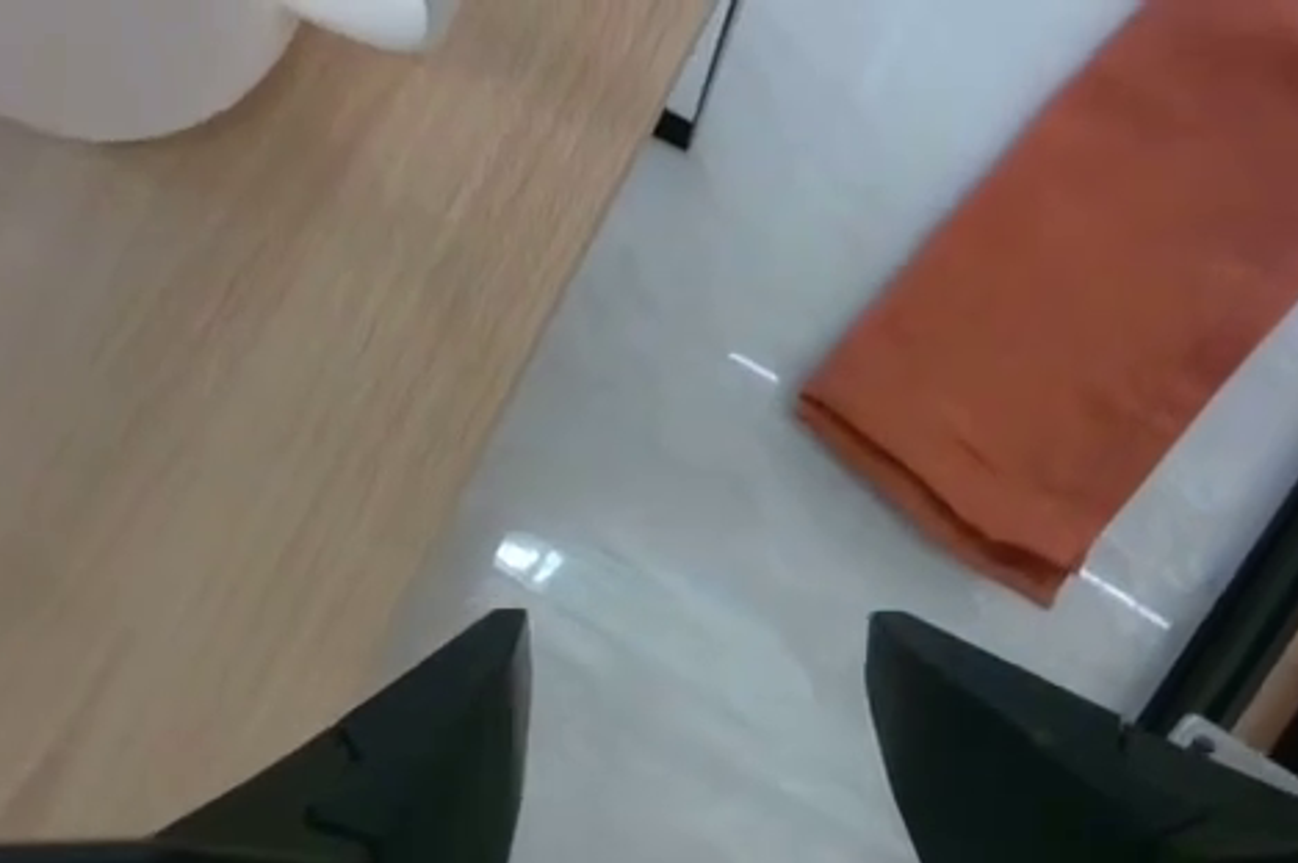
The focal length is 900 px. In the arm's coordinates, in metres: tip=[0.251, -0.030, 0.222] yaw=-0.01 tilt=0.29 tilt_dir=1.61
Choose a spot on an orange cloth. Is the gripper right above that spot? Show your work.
Orange cloth: at (1113, 291)
Where the gripper would land: (676, 507)
Error right in the image ≈ 0.160 m
Error up in the image ≈ 0.081 m
Image right, in the arm's axes = (cos(yaw), sin(yaw)) = (cos(-0.01), sin(-0.01)) = (1.000, -0.010)
Image up, in the arm's axes = (-sin(yaw), cos(yaw)) = (0.010, 1.000)
Move = error right × image right + error up × image up = 0.160 × (1.000, -0.010) + 0.081 × (0.010, 1.000) = (0.161, 0.079) m
Goal = tip + move = (0.251, -0.030) + (0.161, 0.079) = (0.412, 0.049) m
Distance to move = √(0.161² + 0.079²) = 0.179 m
Lined up (within 0.02 m)? 0.179 ≥ 0.02, so no
